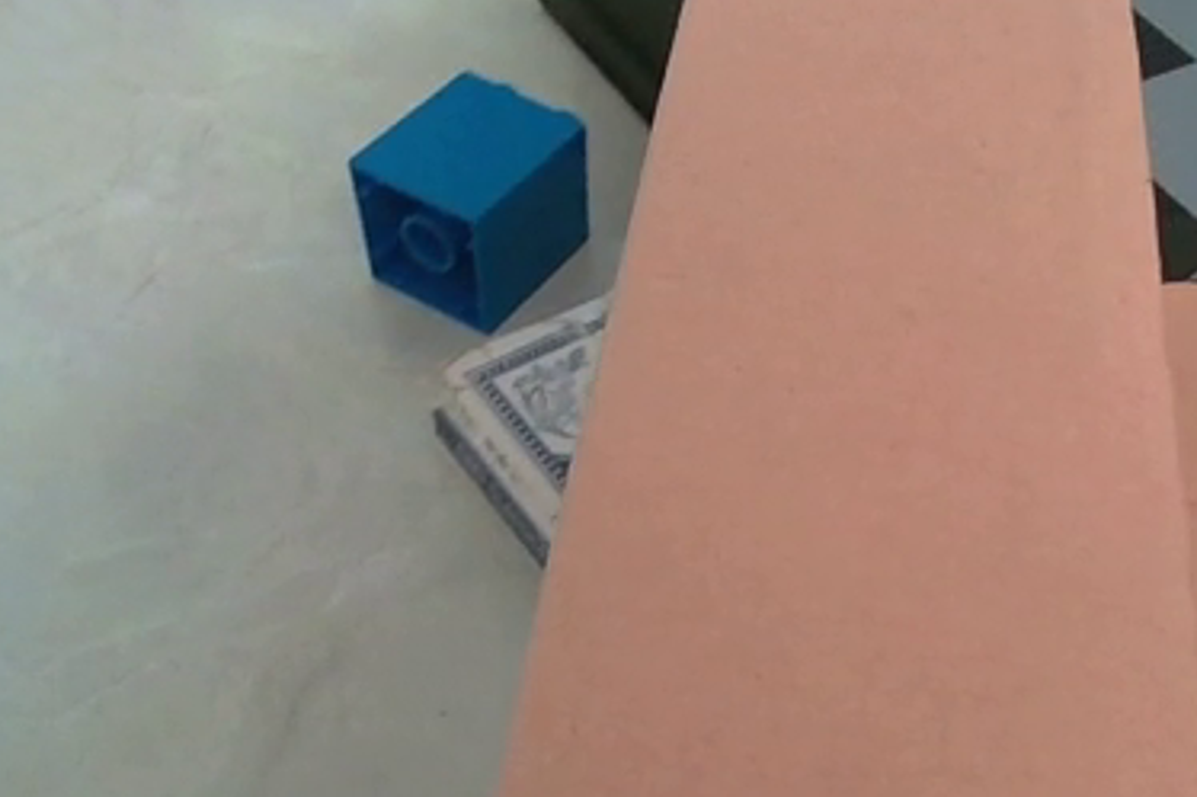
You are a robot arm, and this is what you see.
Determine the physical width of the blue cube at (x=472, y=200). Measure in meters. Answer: 0.053 m
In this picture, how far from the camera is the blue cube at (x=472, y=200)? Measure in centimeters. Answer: 24.6 cm
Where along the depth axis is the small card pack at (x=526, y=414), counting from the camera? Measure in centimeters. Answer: 23.3 cm
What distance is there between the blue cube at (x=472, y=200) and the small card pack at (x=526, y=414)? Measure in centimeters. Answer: 4.8 cm
